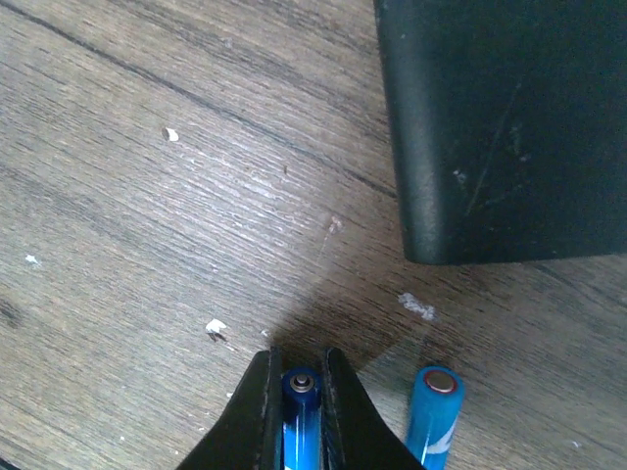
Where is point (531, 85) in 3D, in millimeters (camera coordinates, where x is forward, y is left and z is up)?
(54, -32, 21)

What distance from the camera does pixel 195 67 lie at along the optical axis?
76 mm

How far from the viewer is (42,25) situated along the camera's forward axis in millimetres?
81

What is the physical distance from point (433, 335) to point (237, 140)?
6.0cm

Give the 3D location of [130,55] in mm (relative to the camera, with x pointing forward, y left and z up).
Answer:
(78, 37, 37)

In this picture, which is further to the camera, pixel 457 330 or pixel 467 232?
pixel 457 330

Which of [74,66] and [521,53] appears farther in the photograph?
[74,66]

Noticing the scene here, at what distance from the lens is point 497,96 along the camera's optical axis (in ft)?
0.18

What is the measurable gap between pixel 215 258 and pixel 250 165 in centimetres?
2.5

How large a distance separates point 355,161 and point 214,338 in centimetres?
6.1

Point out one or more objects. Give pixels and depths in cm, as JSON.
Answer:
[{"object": "flat black slab", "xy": [495, 128], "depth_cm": 5.7}]

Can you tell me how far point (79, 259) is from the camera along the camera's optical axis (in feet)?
0.34

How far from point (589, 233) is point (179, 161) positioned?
0.08 meters

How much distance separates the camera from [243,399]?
0.222 ft

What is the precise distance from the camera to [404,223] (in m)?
0.07

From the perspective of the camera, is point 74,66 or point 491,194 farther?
point 74,66

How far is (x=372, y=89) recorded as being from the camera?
6.9cm

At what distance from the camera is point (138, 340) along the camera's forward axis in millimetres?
111
